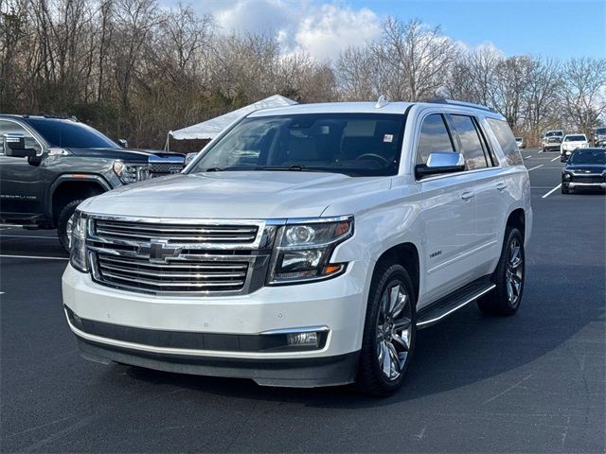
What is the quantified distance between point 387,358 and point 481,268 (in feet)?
7.15

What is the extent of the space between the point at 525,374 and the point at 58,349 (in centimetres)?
361

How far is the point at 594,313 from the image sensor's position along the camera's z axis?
739 cm

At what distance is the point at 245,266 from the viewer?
412 centimetres

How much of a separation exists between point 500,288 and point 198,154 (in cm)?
307

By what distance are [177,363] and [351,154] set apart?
2.15 metres

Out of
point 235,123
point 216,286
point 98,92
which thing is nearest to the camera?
point 216,286

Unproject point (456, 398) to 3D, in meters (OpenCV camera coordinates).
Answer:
(0.99, 1.11, 4.84)

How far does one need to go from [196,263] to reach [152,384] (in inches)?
51.8

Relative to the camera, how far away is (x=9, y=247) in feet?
40.3

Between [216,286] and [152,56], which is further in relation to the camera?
[152,56]

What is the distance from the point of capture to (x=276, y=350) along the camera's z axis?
4.13 meters

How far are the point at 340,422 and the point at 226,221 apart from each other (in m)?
1.36

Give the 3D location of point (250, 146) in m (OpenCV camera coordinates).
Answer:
(-0.43, -0.66, 6.10)

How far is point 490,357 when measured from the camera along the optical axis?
229 inches

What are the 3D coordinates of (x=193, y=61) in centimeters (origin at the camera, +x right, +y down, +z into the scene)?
(-638, -965, 4384)

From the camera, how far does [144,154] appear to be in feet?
35.6

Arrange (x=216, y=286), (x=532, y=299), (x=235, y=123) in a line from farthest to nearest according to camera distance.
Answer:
(x=532, y=299) → (x=235, y=123) → (x=216, y=286)

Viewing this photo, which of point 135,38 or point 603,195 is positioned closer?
point 603,195

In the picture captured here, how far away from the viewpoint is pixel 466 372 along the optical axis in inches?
213

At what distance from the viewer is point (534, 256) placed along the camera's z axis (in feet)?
37.6

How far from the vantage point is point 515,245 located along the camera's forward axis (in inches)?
296

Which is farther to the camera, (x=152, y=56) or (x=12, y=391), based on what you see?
(x=152, y=56)
